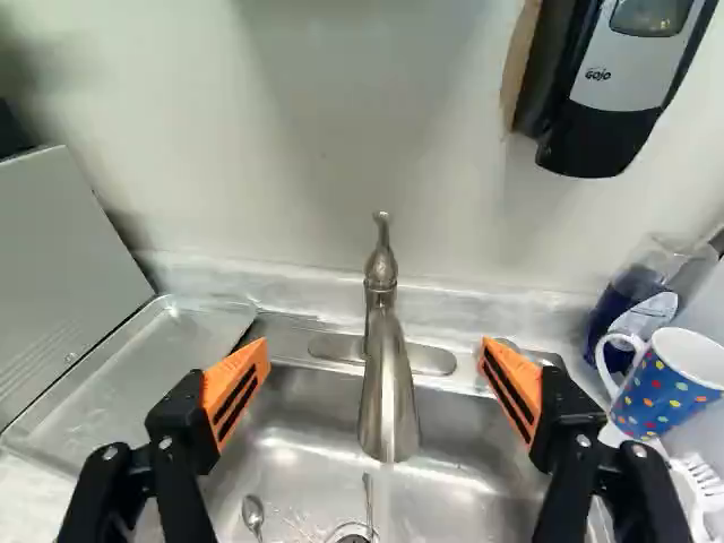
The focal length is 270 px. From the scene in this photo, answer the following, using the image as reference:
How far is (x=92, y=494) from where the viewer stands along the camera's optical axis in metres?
0.08

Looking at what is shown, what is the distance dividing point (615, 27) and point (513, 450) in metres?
0.51

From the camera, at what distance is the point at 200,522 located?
3.09 inches

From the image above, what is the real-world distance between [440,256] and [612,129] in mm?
258

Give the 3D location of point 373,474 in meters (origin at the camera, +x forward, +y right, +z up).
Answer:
(0.489, 0.000, -0.353)

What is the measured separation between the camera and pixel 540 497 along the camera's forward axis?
391 millimetres

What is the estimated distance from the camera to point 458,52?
0.29 meters

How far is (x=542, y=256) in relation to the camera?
41.9 centimetres

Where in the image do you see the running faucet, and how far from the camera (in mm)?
[387,395], 205 mm

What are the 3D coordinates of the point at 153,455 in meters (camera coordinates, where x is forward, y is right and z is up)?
(0.097, -0.082, -0.064)

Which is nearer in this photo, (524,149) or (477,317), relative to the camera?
(524,149)

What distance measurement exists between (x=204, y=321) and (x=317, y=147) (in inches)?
15.70

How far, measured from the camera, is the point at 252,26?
0.31 m

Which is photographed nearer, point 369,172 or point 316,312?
point 369,172

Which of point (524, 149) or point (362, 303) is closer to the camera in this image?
point (524, 149)

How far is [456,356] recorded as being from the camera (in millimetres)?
458

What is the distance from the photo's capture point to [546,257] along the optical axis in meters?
0.42

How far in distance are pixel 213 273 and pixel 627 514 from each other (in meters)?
0.61
